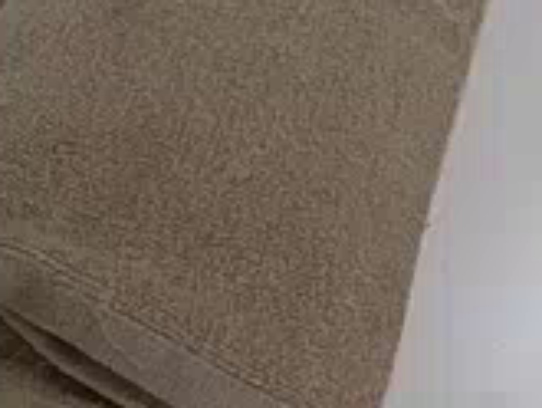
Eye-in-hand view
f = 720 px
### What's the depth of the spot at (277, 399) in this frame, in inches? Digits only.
8.0

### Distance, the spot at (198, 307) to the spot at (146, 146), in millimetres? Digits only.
55

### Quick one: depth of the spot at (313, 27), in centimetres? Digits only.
27.2

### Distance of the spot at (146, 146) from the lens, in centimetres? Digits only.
22.5

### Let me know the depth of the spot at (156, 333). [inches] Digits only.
7.7

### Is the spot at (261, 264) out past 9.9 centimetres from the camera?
yes

